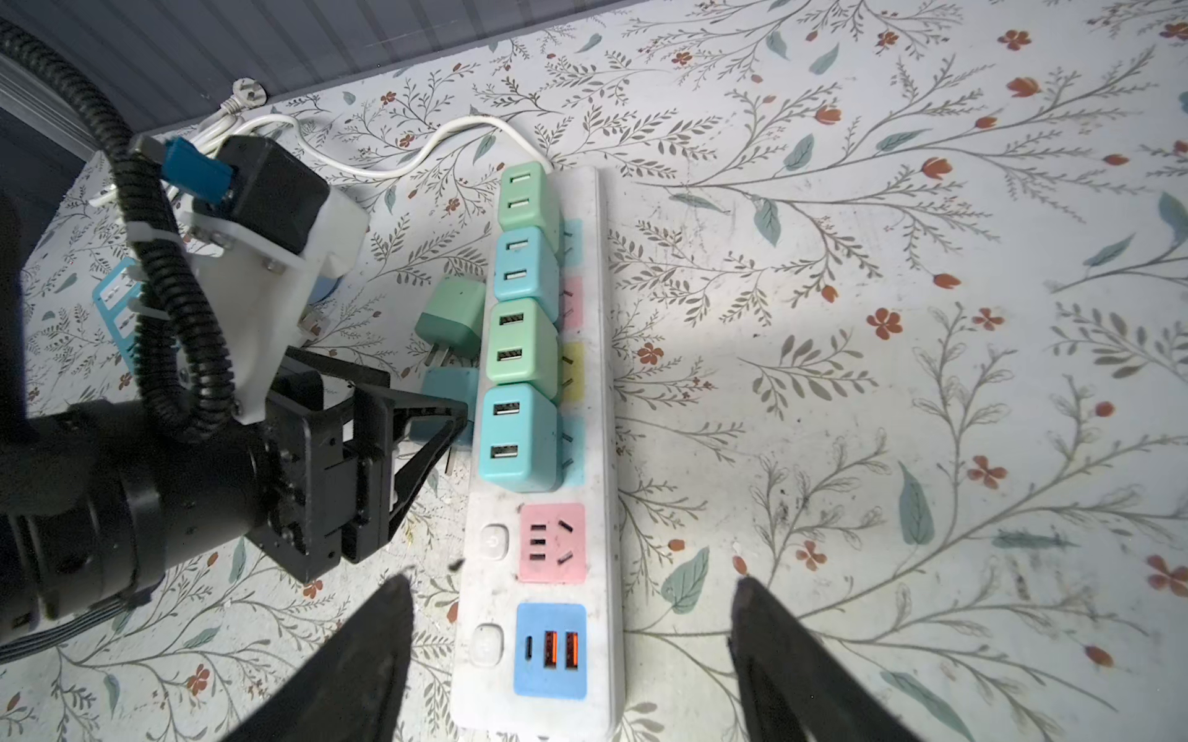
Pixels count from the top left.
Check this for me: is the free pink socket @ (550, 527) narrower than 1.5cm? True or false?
False.
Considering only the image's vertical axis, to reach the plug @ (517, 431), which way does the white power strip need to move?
Up.
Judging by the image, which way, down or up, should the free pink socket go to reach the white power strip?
Down.
